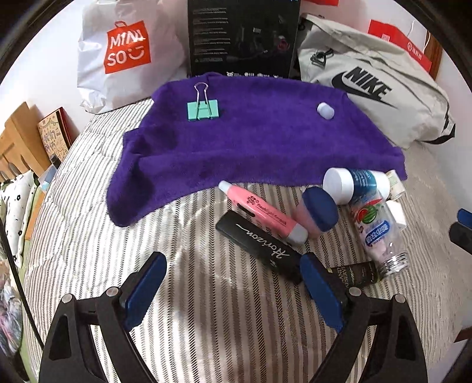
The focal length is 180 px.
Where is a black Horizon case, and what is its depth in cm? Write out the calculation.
Position in the image: (260, 244)
Endpoints: (255, 258), (271, 235)
Size in pixels = sqrt((271 - 255)^2 + (258 - 235)^2) = 28 px
Actual size: about 2.1 cm
Depth = focal length * actual size / size in pixels = 180 * 2.1 / 28 = 13.5 cm
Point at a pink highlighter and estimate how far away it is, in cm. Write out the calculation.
Position in the image: (262, 216)
Endpoints: (219, 184), (305, 240)
Size in pixels = sqrt((305 - 219)^2 + (240 - 184)^2) = 103 px
Actual size: about 8.9 cm
Depth = focal length * actual size / size in pixels = 180 * 8.9 / 103 = 15.6 cm
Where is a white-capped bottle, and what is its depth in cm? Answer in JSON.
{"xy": [354, 183], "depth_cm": 13.8}
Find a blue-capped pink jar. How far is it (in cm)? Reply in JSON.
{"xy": [319, 212], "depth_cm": 12.1}
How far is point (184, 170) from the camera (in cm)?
14.9
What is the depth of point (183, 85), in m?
0.243
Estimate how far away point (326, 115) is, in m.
0.237
